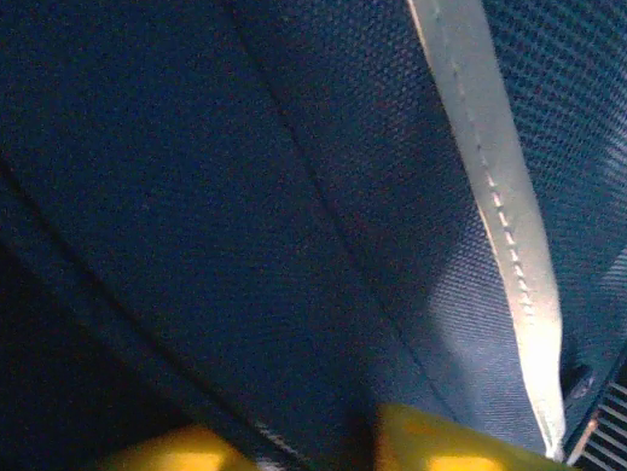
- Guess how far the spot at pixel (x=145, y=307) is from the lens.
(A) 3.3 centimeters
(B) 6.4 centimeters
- (B)
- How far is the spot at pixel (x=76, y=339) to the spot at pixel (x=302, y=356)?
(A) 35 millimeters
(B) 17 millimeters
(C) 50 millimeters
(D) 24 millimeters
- (A)
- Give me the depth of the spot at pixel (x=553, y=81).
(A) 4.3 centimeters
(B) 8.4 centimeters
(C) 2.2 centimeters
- (B)
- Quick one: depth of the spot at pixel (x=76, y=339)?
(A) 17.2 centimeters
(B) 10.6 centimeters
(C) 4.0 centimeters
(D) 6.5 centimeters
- (D)
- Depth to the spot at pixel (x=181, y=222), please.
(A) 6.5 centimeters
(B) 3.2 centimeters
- (A)
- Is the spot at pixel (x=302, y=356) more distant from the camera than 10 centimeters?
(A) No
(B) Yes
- (A)
